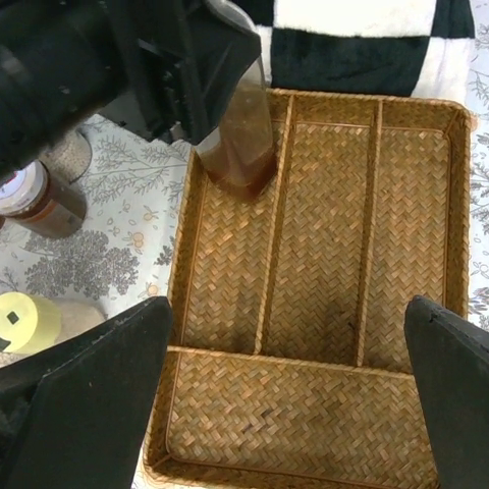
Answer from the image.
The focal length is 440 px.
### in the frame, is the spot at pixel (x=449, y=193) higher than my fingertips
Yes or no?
yes

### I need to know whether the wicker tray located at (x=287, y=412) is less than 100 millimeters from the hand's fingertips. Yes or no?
no

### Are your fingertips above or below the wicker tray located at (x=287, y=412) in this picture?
above

